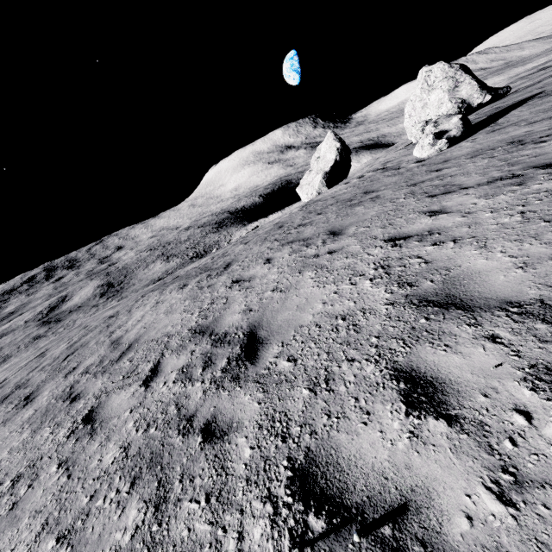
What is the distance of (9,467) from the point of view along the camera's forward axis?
4.04 m

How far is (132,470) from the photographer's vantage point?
9.25 feet

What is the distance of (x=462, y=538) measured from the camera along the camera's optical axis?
1338mm

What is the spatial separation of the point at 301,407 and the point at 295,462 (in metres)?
0.50

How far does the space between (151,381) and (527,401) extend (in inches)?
180

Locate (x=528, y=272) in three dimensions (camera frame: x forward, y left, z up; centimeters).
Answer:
(269, -246, 3)

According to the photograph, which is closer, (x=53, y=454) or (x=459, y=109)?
(x=53, y=454)

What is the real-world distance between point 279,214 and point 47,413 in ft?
224

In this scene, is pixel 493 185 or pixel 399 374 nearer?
pixel 399 374

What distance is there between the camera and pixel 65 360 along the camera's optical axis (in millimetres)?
8492

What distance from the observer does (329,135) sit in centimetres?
3053

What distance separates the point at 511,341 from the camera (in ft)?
7.02

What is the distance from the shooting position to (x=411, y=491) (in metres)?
1.60

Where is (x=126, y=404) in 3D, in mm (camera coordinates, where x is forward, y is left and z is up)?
(4129, 2239, -1929)

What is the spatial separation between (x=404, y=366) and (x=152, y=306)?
30.2 ft

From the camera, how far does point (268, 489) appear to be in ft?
6.56

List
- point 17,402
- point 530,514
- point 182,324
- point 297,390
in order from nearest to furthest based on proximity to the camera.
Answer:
point 530,514 → point 297,390 → point 182,324 → point 17,402

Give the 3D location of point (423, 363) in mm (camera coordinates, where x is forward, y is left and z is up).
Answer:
(2334, -1251, -740)

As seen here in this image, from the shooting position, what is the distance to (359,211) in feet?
26.0

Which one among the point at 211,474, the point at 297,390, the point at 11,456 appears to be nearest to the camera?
the point at 211,474

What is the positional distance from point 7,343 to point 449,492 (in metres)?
89.2

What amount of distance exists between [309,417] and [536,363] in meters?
1.70

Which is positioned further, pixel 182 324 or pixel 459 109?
pixel 459 109
